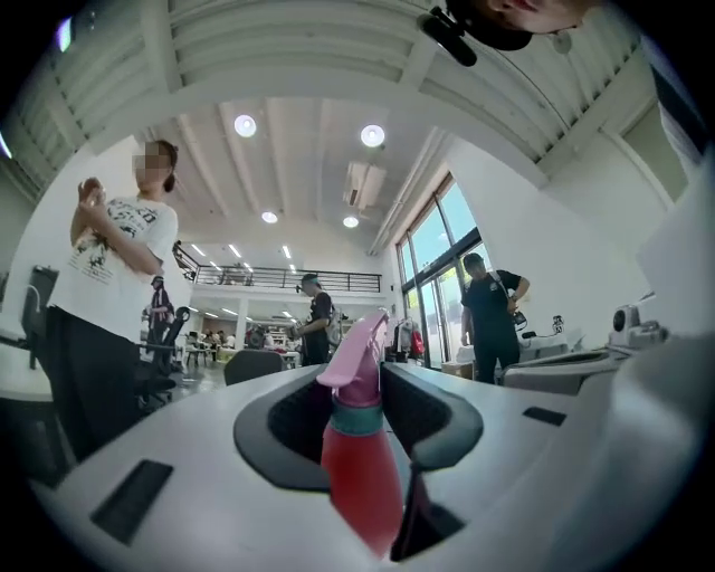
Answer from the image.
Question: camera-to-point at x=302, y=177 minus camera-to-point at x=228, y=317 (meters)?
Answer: -1.01

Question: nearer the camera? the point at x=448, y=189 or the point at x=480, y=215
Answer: point at x=480, y=215

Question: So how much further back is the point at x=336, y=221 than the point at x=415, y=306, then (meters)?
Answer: 2.01

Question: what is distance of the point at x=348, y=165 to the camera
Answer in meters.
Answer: 4.61

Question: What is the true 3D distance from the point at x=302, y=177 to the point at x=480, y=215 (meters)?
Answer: 5.39

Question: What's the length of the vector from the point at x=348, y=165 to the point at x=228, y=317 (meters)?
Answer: 7.39

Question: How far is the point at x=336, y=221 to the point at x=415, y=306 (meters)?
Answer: 4.76

